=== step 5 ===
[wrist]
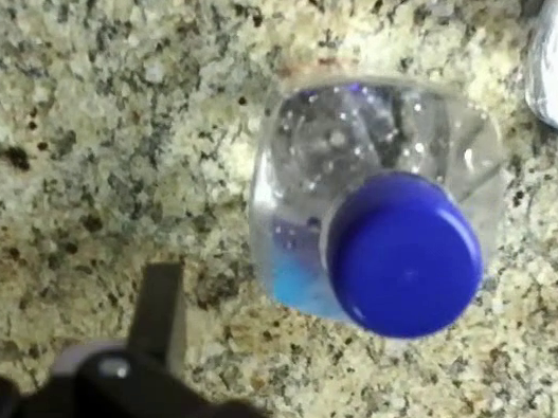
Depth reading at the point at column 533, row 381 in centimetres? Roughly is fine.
roughly 35 centimeters
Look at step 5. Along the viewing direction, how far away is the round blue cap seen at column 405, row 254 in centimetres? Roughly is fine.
roughly 15 centimeters
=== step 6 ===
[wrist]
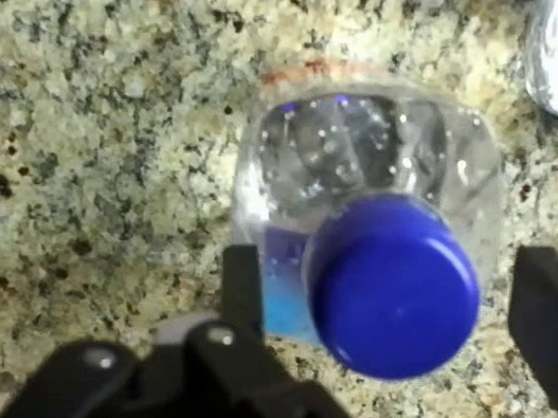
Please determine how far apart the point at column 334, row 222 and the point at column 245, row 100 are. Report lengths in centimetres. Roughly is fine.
roughly 17 centimeters
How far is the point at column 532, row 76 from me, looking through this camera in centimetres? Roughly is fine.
roughly 29 centimeters
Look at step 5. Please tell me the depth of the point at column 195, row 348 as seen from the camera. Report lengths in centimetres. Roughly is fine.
roughly 35 centimeters
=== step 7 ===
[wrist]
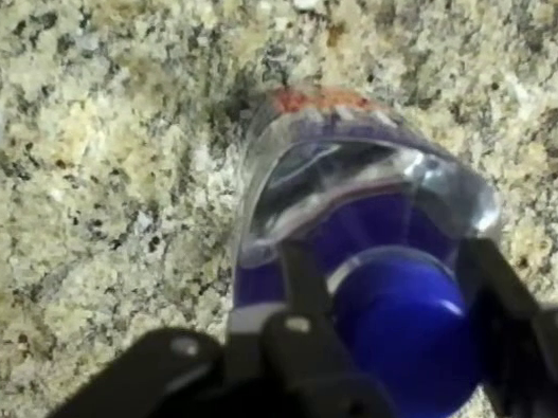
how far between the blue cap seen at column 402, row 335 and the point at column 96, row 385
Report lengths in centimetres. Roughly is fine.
roughly 7 centimeters
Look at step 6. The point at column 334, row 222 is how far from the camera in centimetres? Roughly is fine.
roughly 15 centimeters
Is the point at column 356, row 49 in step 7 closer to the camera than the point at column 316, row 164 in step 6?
nope
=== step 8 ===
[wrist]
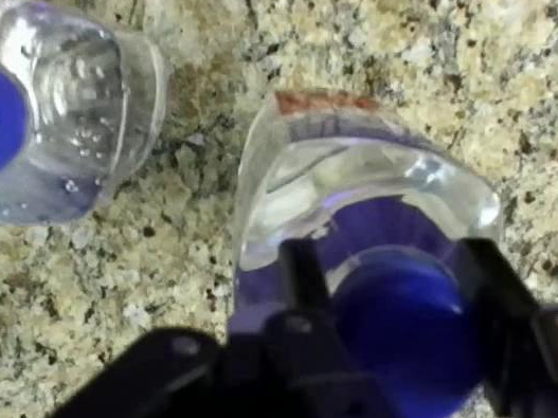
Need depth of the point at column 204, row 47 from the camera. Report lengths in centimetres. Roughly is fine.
roughly 34 centimeters
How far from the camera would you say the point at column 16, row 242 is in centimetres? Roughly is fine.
roughly 35 centimeters
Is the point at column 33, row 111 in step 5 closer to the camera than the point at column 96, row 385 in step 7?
nope
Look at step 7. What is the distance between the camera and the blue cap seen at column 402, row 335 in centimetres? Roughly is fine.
roughly 15 centimeters
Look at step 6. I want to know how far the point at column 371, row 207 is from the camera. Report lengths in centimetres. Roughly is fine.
roughly 14 centimeters
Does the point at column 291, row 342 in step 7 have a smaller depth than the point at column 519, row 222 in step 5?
yep
